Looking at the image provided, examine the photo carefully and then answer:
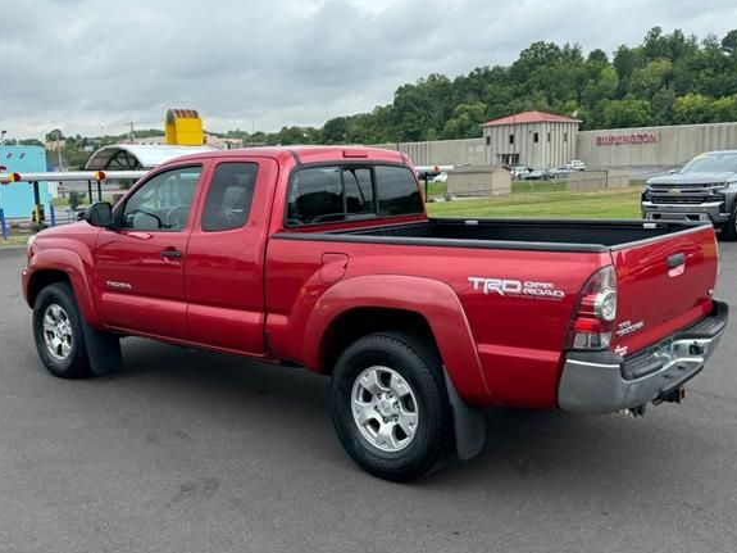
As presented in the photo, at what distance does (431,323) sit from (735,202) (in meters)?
13.1

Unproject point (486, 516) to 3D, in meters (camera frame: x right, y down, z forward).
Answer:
(0.61, 1.23, 3.79)

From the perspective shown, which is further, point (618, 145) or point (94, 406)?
point (618, 145)

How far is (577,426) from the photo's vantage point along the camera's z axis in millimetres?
5021

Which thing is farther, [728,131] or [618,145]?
[618,145]

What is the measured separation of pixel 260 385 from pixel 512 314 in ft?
10.3

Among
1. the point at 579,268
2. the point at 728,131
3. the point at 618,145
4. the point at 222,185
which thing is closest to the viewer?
the point at 579,268

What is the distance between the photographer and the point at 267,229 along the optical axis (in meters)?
4.74

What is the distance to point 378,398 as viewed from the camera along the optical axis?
4.29 m

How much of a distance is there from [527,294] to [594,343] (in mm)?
379

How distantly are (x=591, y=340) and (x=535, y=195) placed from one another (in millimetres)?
35113

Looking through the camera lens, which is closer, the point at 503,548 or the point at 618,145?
the point at 503,548

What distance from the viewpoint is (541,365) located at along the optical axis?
3.54m

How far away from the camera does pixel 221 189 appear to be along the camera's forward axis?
5138 millimetres

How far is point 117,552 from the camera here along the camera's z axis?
3.50 metres

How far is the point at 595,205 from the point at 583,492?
882 inches

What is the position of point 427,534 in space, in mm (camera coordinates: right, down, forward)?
(290, 1268, 3622)

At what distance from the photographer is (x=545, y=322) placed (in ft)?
11.5

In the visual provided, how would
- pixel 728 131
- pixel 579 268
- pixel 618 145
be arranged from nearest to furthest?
pixel 579 268, pixel 728 131, pixel 618 145

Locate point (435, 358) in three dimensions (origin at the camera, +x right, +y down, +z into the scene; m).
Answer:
(0.37, 0.45, 4.03)

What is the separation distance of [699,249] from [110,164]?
3272 centimetres

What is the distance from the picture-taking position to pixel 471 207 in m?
29.5

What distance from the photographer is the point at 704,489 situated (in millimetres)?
4007
